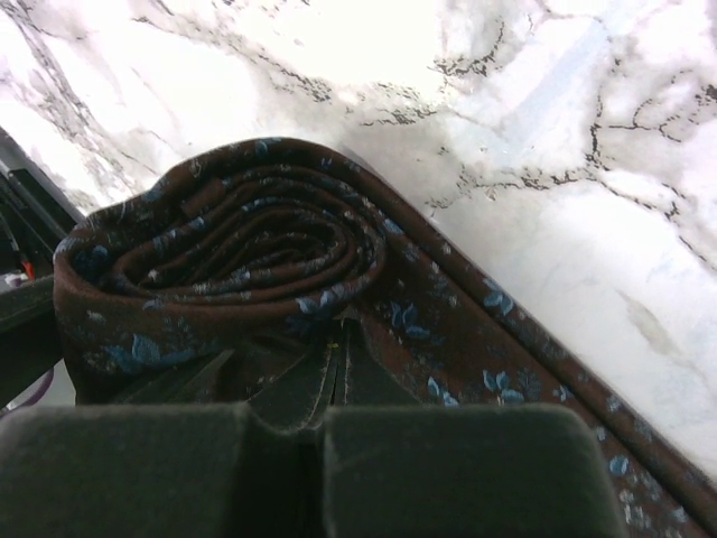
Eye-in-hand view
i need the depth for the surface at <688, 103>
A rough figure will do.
About 4in.
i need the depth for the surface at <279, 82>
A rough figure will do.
About 6in.
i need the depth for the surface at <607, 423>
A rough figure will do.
About 5in.
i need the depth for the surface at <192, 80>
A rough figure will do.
About 7in.
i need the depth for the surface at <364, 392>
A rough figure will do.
About 3in.
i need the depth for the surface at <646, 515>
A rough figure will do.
About 5in.
